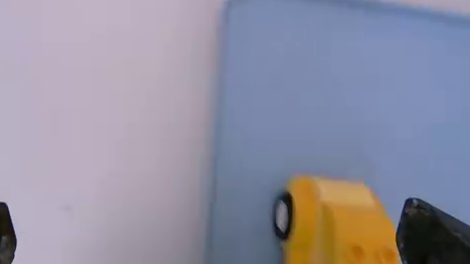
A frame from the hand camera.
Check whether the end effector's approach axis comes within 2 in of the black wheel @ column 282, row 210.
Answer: no
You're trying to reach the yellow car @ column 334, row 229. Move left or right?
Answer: right
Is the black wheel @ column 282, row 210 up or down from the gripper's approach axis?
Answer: down
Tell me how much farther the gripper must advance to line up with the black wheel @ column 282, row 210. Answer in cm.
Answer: 11.1 cm
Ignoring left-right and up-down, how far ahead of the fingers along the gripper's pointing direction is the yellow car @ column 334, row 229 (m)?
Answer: 0.073 m
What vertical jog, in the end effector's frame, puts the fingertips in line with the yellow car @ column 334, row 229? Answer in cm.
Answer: down by 8.0 cm
